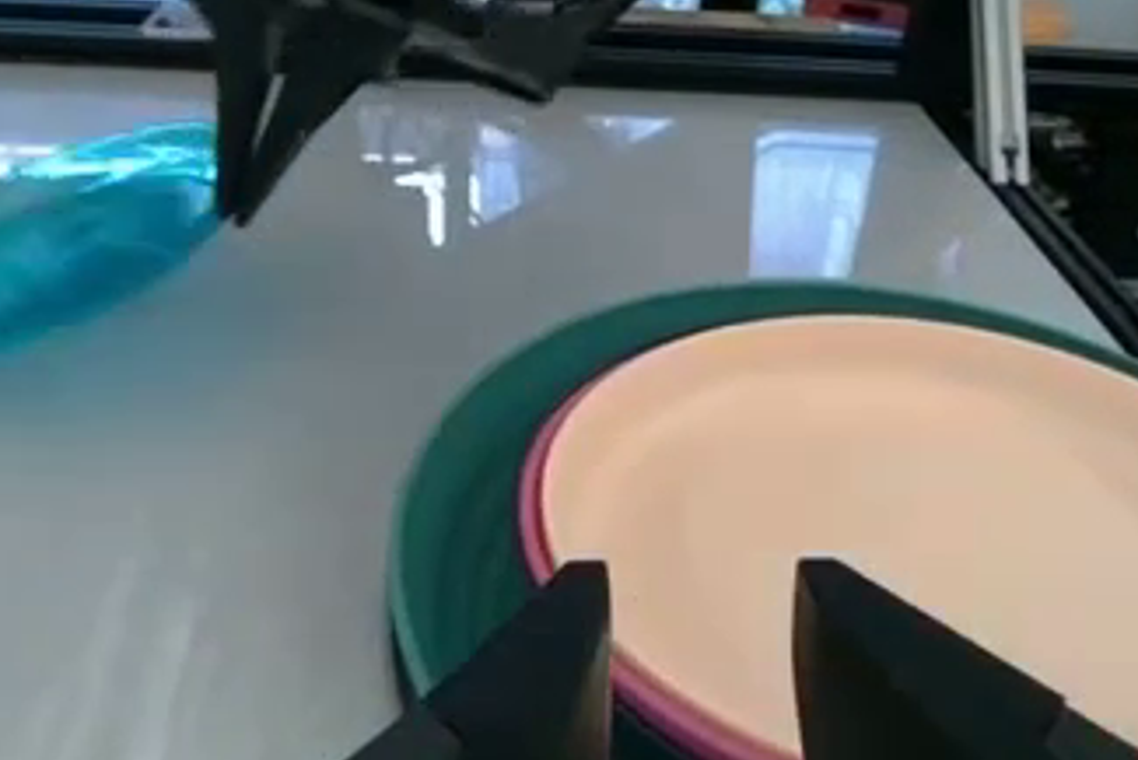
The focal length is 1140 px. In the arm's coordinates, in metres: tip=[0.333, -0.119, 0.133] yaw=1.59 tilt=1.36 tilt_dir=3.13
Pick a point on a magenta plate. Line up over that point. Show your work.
Magenta plate: pixel (681, 723)
Where the gripper would land: below the picture
Error right in the picture ≈ 0.014 m
Error up in the picture ≈ 0.065 m
Picture right, in the arm's axes = (cos(yaw), sin(yaw)) = (cos(1.59), sin(1.59)) = (-0.019, 1.000)
Picture up, in the arm's axes = (-sin(yaw), cos(yaw)) = (-1.000, -0.019)
Move = error right × picture right + error up × picture up = 0.014 × (-0.019, 1.000) + 0.065 × (-1.000, -0.019) = (-0.065, 0.013) m
New position = tip + move = (0.333, -0.119) + (-0.065, 0.013) = (0.268, -0.106) m
Distance to move = √((-0.065)² + 0.013²) = 0.066 m
Lined up already (within 0.02 m)? 0.066 ≥ 0.02, so no
